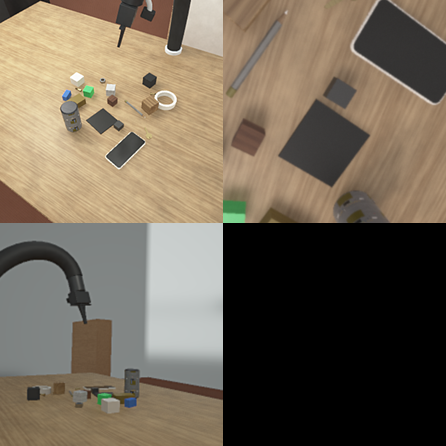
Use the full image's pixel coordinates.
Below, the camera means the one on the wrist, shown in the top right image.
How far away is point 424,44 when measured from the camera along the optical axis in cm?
43.8

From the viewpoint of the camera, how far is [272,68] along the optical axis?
40.3 cm

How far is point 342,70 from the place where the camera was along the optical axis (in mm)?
426

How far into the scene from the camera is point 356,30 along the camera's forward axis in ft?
1.378

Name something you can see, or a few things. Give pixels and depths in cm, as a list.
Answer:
- block (248, 137): 38.0 cm
- tile (323, 144): 43.5 cm
- pencil (255, 55): 38.6 cm

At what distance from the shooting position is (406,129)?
0.467 meters

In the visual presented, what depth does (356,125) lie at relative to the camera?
0.441 meters
